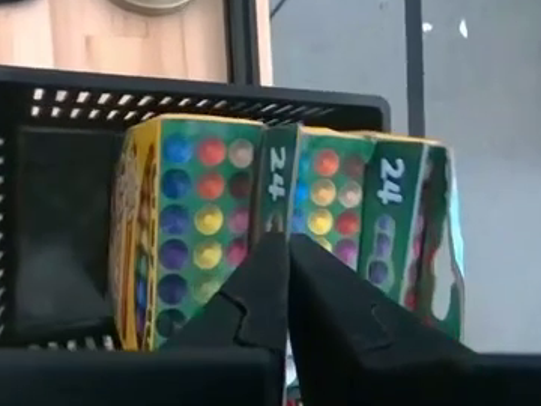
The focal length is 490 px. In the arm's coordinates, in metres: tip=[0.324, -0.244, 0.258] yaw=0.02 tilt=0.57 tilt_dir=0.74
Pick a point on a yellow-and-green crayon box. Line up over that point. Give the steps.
Yellow-and-green crayon box: at (313, 160)
Where the gripper would land: (156, 210)
Error right in the picture ≈ 0.013 m
Error up in the picture ≈ 0.021 m
Picture right, in the arm's axes = (cos(yaw), sin(yaw)) = (cos(0.02), sin(0.02)) = (1.000, 0.020)
Picture up, in the arm's axes = (-sin(yaw), cos(yaw)) = (-0.020, 1.000)
Move = error right · picture right + error up · picture up = 0.013 · (1.000, 0.020) + 0.021 · (-0.020, 1.000) = (0.013, 0.021) m
New position = tip + move = (0.324, -0.244) + (0.013, 0.021) = (0.337, -0.223) m
Distance to move = √(0.013² + 0.021²) = 0.025 m
Lined up before moving (within 0.02 m)? 0.025 ≥ 0.02, so no
